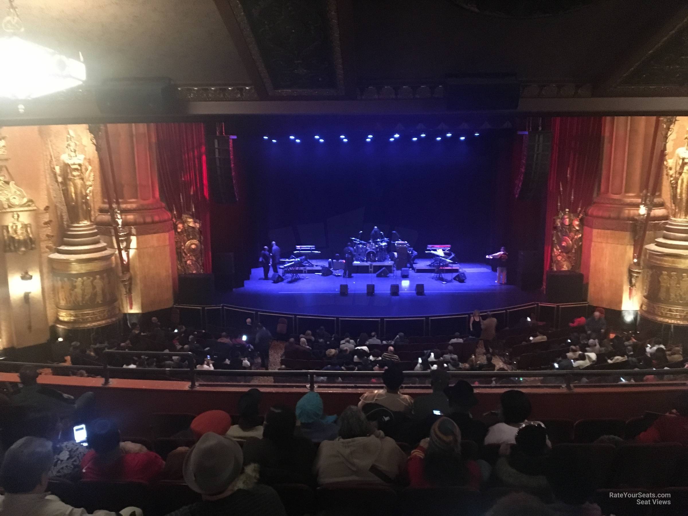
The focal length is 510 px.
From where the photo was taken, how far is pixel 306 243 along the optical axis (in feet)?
58.7

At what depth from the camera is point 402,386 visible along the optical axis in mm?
4605

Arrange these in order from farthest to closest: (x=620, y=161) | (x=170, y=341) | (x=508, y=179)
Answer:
1. (x=508, y=179)
2. (x=620, y=161)
3. (x=170, y=341)

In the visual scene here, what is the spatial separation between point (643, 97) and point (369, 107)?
2.77 m

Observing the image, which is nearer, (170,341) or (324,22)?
(324,22)

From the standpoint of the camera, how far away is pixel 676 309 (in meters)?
10.6

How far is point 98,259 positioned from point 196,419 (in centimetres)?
872

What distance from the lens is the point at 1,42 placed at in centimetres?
352

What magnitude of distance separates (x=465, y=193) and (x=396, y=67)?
12888mm

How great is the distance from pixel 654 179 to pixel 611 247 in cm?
179

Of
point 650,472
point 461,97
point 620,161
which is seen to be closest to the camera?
point 650,472

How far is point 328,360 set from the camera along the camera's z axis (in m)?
7.68

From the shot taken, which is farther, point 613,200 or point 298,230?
point 298,230

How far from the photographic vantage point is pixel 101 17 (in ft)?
14.9

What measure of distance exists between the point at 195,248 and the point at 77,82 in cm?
976

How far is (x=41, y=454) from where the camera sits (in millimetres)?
2219

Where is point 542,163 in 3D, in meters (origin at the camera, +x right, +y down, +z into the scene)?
(3.92, -1.87, 10.07)

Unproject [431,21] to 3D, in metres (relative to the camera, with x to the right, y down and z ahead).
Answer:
(0.77, -2.06, 4.46)

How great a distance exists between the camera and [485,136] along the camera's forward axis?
53.9 feet

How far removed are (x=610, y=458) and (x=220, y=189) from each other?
8656 millimetres

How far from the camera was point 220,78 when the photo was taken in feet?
17.3

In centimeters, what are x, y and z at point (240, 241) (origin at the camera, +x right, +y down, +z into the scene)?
(-296, -46, 1463)

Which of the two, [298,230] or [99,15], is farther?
[298,230]
